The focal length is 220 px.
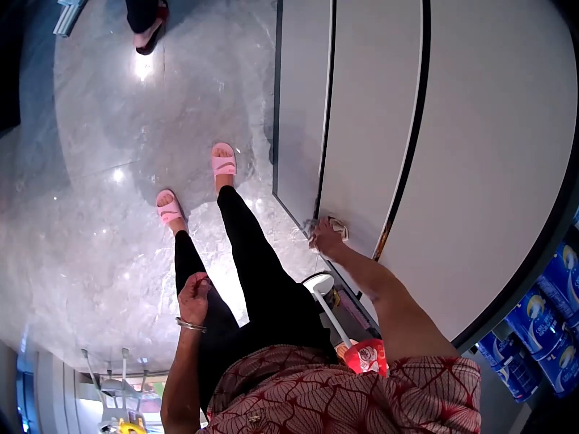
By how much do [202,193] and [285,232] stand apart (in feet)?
1.654

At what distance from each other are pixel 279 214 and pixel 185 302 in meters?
0.829

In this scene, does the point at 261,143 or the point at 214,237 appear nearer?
the point at 261,143

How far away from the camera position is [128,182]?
707 millimetres

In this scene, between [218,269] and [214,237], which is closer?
[214,237]

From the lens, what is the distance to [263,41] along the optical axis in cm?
62.9

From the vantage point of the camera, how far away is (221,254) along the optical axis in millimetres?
1100

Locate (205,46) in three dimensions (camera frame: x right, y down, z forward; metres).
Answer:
(-0.284, -0.586, 0.558)

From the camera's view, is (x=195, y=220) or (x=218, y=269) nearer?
(x=195, y=220)

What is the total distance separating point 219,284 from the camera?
1191mm

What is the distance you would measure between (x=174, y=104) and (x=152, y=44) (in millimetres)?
256

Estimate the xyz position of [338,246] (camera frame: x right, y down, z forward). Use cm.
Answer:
(11.1, 6.8, 49.8)

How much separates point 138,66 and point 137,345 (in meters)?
1.823

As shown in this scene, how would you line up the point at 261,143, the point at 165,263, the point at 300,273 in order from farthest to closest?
the point at 300,273 → the point at 165,263 → the point at 261,143

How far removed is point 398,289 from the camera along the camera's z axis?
31.4cm

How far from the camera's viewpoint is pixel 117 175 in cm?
65.9

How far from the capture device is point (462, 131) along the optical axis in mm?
1534

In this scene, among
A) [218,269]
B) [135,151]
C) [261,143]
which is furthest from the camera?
[218,269]

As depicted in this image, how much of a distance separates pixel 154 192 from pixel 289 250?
79.6cm

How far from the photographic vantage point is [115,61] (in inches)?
16.68

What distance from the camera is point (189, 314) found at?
35.1 cm

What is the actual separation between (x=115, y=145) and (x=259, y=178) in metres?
0.628

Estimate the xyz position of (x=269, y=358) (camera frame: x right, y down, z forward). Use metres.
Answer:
(-0.033, 0.249, 0.335)
